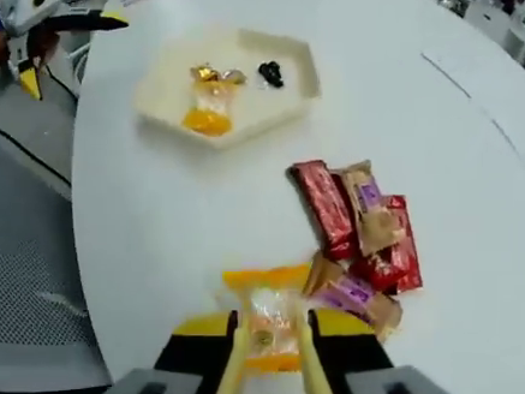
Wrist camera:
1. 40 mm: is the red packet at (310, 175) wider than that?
nope
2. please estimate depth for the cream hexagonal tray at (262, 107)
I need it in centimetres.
26
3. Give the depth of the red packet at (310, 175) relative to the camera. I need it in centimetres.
21
